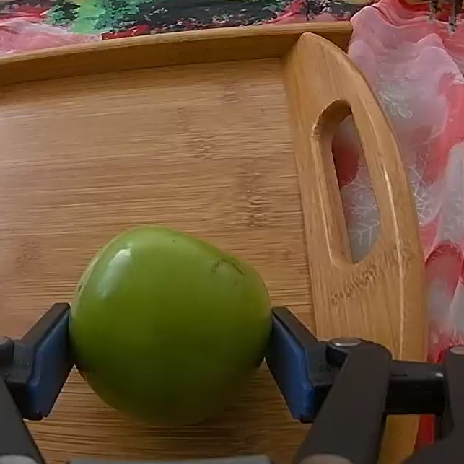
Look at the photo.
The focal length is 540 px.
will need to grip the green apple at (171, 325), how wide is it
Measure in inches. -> about 1.8 in
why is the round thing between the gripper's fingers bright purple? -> it's not purple, it's green
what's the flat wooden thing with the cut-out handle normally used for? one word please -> carrying
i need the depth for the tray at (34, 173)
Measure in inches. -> about 10.2 in
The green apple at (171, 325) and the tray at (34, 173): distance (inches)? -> about 6.5 in
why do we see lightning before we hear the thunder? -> light travels much faster than sound, so the flash reaches us first.
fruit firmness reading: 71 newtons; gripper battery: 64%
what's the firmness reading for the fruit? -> the fruit's firmness reading is 71 newtons.
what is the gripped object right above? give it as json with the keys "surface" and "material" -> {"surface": "tray", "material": "wood"}
